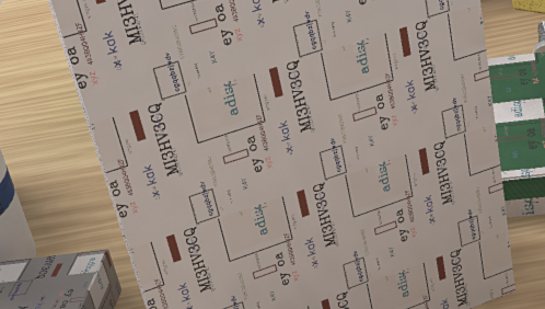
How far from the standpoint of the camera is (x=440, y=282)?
45.5cm

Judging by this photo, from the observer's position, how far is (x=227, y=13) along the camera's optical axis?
377 millimetres

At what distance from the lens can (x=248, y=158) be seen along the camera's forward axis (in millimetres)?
403

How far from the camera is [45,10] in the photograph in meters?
1.014

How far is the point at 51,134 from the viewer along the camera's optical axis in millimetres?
743

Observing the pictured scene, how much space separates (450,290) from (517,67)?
217 millimetres

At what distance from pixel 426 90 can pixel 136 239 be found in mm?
130

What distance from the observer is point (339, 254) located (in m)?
0.433

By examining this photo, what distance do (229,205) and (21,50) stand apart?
0.562 metres

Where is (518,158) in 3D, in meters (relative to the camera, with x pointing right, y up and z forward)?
(0.129, -0.002, 0.531)

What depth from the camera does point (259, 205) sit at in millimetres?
412

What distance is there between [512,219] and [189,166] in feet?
0.668

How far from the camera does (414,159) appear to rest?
16.76 inches

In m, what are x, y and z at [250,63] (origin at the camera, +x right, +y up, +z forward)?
(-0.008, 0.035, 0.387)

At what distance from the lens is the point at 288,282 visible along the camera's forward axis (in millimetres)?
431

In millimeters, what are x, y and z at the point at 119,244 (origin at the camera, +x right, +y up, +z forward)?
(-86, -51, 586)
